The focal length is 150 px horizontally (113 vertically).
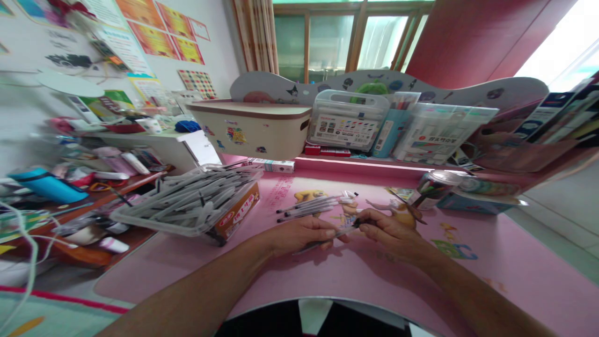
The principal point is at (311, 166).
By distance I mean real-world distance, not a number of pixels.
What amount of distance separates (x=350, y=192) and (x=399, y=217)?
0.14m

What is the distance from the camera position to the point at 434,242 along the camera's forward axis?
30.8 cm

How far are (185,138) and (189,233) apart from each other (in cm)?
76.1

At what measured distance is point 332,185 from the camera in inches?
18.59

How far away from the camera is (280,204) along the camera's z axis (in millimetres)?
385

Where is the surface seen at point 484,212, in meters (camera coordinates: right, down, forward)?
(0.457, 0.162, 0.384)

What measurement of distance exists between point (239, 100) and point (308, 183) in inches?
15.09

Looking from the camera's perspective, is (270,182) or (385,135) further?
(270,182)

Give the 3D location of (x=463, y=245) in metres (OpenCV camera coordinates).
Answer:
(0.318, 0.221, 0.304)

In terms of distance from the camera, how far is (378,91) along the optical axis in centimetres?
33.3

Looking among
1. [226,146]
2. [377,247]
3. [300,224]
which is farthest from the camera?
[226,146]

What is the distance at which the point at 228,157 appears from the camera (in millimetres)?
436

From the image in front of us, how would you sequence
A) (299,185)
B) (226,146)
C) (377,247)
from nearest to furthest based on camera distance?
1. (377,247)
2. (226,146)
3. (299,185)

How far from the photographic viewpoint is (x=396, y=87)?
13.11 inches

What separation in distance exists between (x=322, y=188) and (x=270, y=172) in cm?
21.2

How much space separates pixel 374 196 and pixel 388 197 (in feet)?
0.13

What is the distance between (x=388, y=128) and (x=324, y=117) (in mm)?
147

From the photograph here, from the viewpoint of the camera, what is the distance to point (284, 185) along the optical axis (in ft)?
1.53

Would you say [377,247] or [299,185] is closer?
[377,247]

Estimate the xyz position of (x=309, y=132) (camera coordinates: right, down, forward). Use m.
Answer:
(-0.005, -0.112, 0.366)

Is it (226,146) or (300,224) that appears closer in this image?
(300,224)

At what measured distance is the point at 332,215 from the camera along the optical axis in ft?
1.18

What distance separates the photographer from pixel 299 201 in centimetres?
39.9
